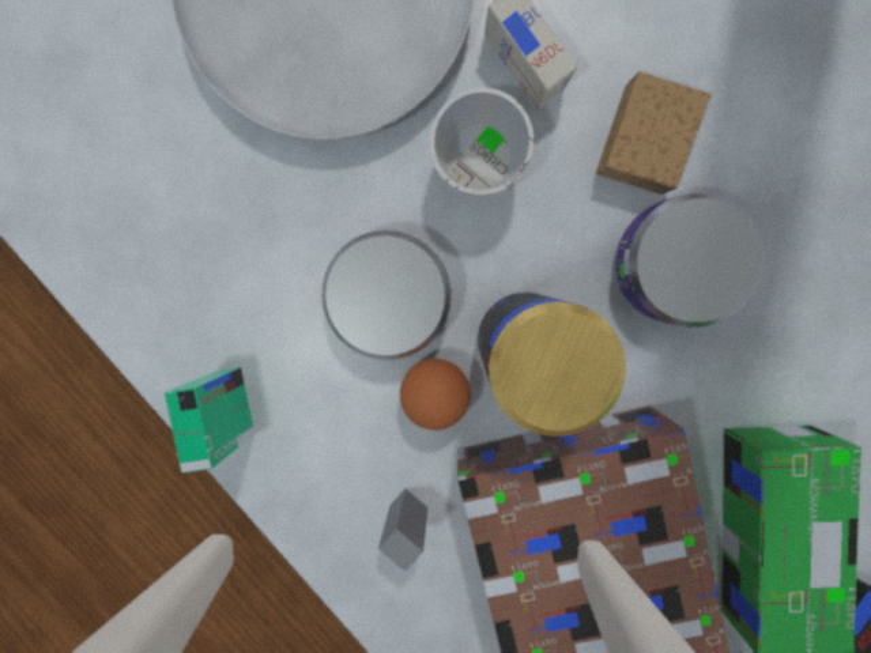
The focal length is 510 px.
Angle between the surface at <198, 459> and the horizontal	0 deg
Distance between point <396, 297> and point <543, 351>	5in
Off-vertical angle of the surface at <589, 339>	90 deg
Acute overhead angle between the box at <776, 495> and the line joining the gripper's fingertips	86 deg
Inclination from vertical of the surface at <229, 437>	0 deg
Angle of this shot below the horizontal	83 deg
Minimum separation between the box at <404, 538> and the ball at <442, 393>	2in
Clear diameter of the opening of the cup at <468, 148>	2in
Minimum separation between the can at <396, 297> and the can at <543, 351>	1in
